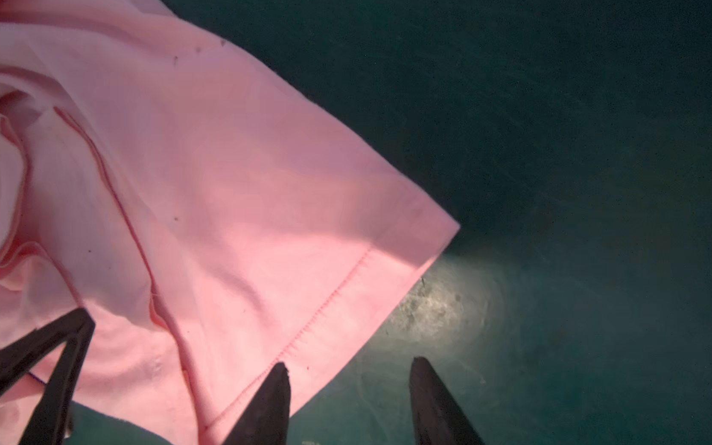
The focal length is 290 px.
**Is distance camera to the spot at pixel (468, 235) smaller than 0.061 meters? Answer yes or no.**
No

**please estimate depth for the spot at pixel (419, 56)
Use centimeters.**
Approx. 11.6 centimeters

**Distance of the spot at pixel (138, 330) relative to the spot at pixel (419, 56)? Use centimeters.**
Approx. 20.7 centimeters

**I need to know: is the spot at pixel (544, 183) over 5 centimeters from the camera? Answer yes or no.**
Yes

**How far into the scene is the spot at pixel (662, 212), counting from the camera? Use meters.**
Approx. 0.115 meters

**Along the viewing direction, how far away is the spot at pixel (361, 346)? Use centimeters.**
Approx. 14.9 centimeters

